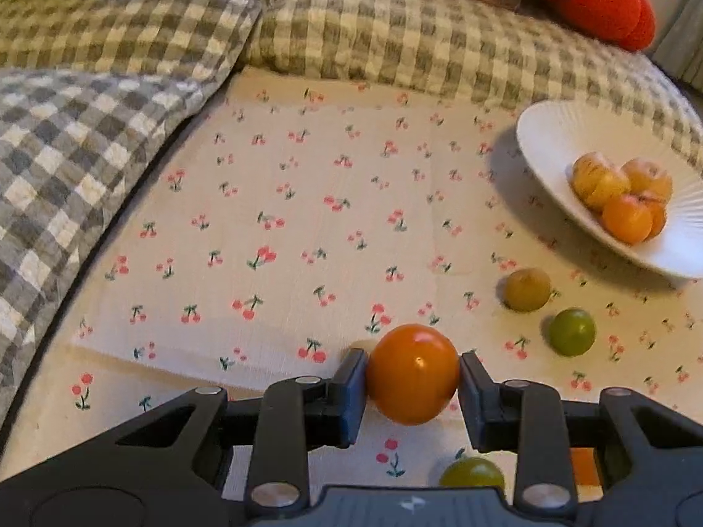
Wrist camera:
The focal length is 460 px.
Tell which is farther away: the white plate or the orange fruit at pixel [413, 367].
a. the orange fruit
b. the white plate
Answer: b. the white plate
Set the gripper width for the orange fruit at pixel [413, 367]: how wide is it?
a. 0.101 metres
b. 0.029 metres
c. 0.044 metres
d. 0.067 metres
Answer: b. 0.029 metres
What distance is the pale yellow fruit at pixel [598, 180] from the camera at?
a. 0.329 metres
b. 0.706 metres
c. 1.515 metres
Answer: a. 0.329 metres
